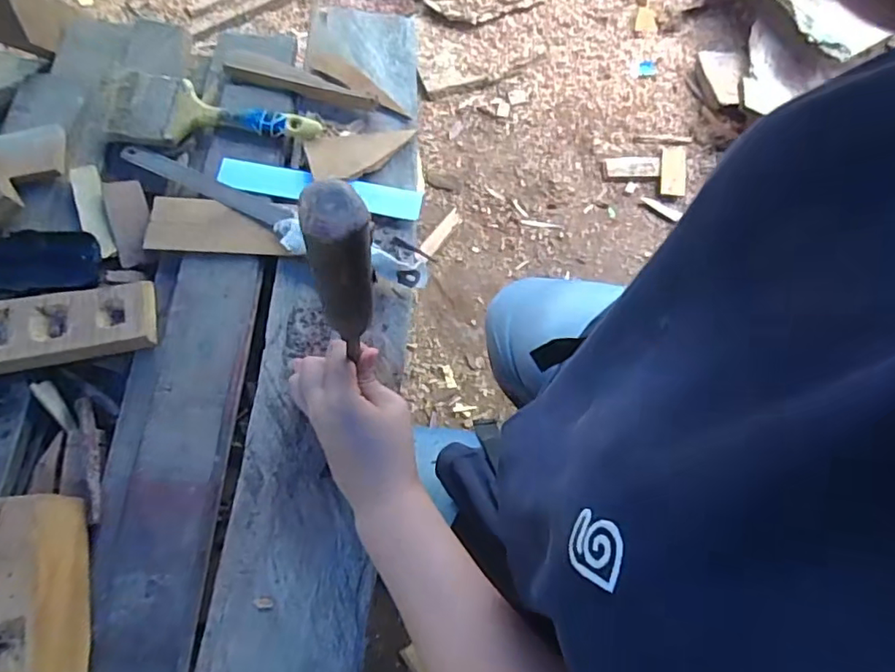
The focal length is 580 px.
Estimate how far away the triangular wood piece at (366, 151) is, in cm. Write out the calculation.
Edge pixels: (302, 143), (416, 133)
True span across the line of sight ≈ 11.0 cm
Span in pixels = √((416 − 302)² + (143 − 133)²) = 114 px
Distance = focal length × true span ÷ span in pixels = 580 × 11.0 ÷ 114 = 56.0 cm
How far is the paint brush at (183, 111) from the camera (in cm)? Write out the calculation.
Edge pixels: (108, 103), (324, 132)
True span across the line of sight ≈ 20.7 cm
Span in pixels = √((324 − 108)² + (132 − 103)²) = 218 px
Distance = focal length × true span ÷ span in pixels = 580 × 20.7 ÷ 218 = 55.1 cm
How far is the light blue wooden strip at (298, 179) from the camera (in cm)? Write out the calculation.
Edge pixels: (217, 171), (421, 207)
True span across the line of sight ≈ 19.2 cm
Span in pixels = √((421 − 217)² + (207 − 171)²) = 207 px
Distance = focal length × true span ÷ span in pixels = 580 × 19.2 ÷ 207 = 53.8 cm
